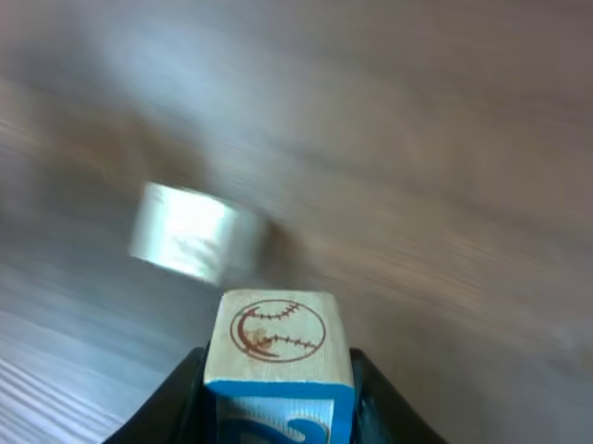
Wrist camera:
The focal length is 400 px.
In camera coordinates, the blurred pale block near (190, 234) has a depth of 15 cm.
The distance between the camera and the spot at (93, 252) comes out to 22 cm.
The single cube near (282, 333) has a depth from the camera of 9 cm.
With the spot at (218, 239) set to zero depth, the spot at (349, 123) sits at 5 cm.
